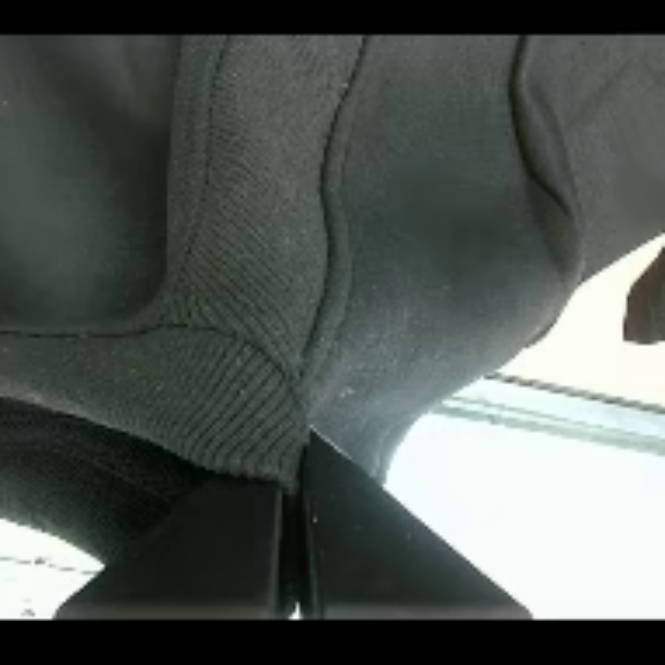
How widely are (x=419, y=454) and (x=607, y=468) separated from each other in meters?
0.106

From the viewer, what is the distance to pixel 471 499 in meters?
0.461

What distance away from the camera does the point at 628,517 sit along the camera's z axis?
18.49 inches

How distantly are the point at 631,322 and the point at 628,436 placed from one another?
88mm

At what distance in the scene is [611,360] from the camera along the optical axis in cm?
43.0

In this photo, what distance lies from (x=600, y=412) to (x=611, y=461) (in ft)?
0.108

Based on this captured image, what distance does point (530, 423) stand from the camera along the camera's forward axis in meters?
0.445

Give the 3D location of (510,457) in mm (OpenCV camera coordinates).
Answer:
(100, 71, 453)

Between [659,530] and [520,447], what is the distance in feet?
0.334

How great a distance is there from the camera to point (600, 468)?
0.457m

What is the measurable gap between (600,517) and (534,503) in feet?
0.132

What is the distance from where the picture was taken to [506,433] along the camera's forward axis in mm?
448

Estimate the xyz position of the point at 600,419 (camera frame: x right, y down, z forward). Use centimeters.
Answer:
(14.6, 4.8, 44.5)

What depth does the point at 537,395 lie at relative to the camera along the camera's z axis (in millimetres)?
438

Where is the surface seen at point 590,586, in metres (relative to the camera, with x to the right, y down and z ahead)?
(0.155, 0.154, 0.486)

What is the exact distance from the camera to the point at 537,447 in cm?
45.1

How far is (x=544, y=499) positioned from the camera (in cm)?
46.4

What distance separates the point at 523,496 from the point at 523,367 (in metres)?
0.082
